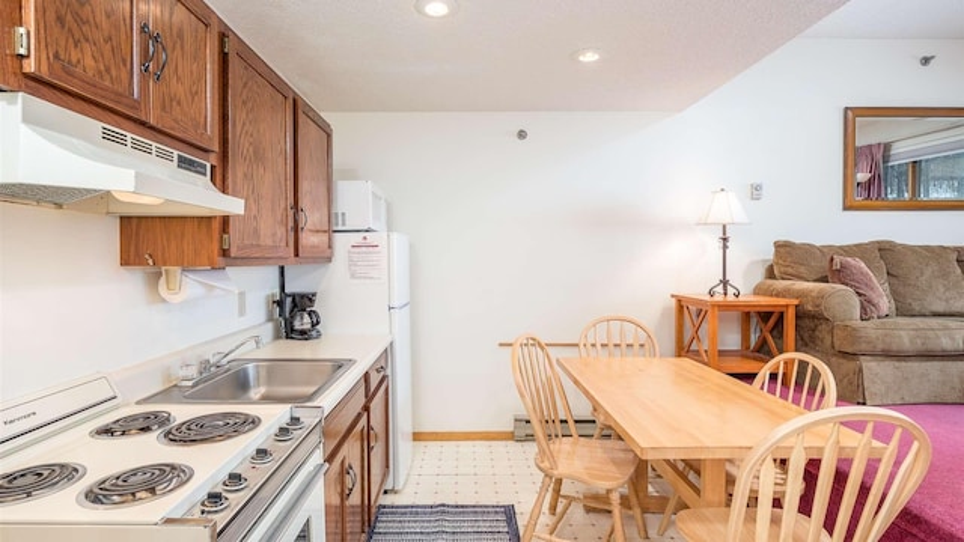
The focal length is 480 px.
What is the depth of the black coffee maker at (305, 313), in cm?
265.4
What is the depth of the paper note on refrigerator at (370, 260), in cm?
272.3
